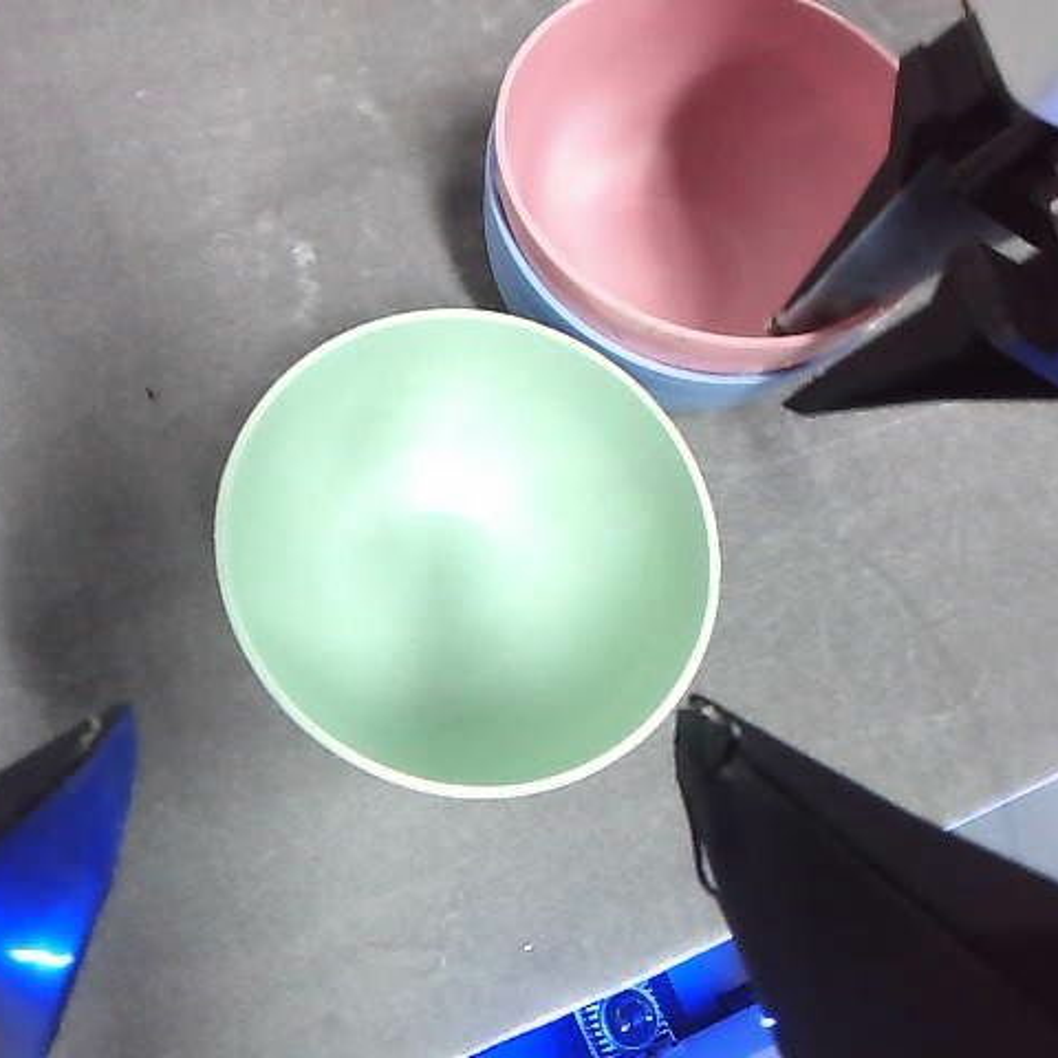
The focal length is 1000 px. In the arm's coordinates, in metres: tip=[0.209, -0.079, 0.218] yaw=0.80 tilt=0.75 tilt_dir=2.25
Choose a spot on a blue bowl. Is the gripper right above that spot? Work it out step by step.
Blue bowl: at (726, 393)
Going straight down, the gripper lands at: (342, 857)
Offset right in the image ≈ 0.124 m
Offset up in the image ≈ 0.144 m
Image right, in the arm's axes = (cos(yaw), sin(yaw)) = (cos(0.80), sin(0.80)) = (0.697, 0.717)
Image up, in the arm's axes = (-sin(yaw), cos(yaw)) = (-0.717, 0.697)
Move = offset right × image right + offset up × image up = 0.124 × (0.697, 0.717) + 0.144 × (-0.717, 0.697) = (-0.017, 0.189) m
Target = tip + move = (0.209, -0.079) + (-0.017, 0.189) = (0.192, 0.110) m
Length of the move = √((-0.017)² + 0.189²) = 0.190 m
Lined up (within 0.02 m)? 0.190 ≥ 0.02, so no
